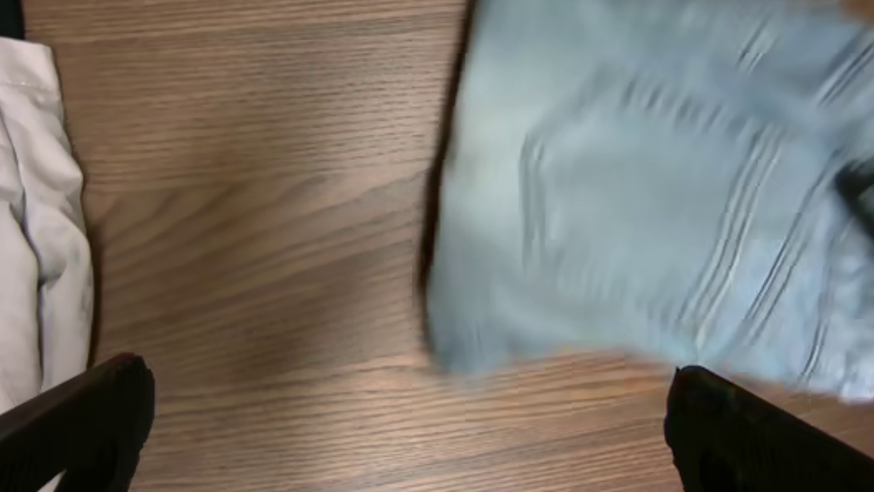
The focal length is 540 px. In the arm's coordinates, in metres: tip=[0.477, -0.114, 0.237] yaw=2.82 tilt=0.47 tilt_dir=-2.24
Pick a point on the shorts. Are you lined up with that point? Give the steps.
Shorts: pixel (662, 210)
Where the gripper would land: (346, 240)
Error right in the picture ≈ 0.200 m
Error up in the picture ≈ 0.021 m
Picture right, in the arm's axes = (cos(yaw), sin(yaw)) = (cos(2.82), sin(2.82)) = (-0.949, 0.316)
Picture up, in the arm's axes = (-sin(yaw), cos(yaw)) = (-0.316, -0.949)
Move = error right · picture right + error up · picture up = 0.200 · (-0.949, 0.316) + 0.021 · (-0.316, -0.949) = (-0.196, 0.043) m
New position = tip + move = (0.477, -0.114) + (-0.196, 0.043) = (0.281, -0.071) m
Distance to move = √((-0.196)² + 0.043²) = 0.201 m
Lined up (within 0.02 m)? 0.201 ≥ 0.02, so no
